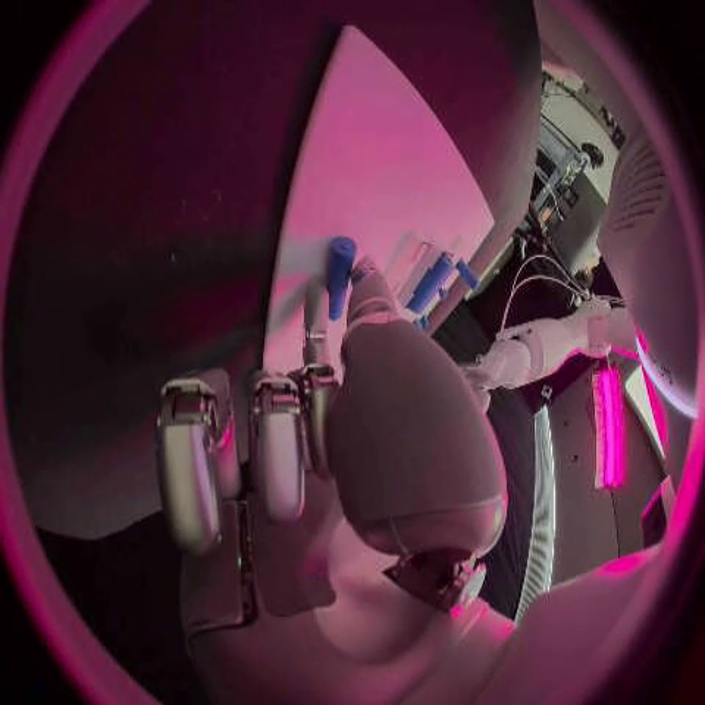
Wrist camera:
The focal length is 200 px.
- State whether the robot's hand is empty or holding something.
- The hand is holding a small object between its thumb and a finger.
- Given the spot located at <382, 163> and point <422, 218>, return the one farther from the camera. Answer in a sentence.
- Looking at the spot located at <382, 163> and point <422, 218>, the one further back is point <422, 218>.
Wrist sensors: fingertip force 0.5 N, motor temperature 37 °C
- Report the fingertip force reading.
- The fingertip force is 0.5 N.
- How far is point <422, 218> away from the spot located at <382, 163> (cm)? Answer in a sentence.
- A straight line from point <422, 218> to the spot located at <382, 163> would be 7.1 cm long.
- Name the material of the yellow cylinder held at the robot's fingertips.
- The held cylinder is blue, not yellow; its material is unclear.
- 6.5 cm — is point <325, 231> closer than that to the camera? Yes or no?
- no
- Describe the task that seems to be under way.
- Picking up or placing small blue cylinders
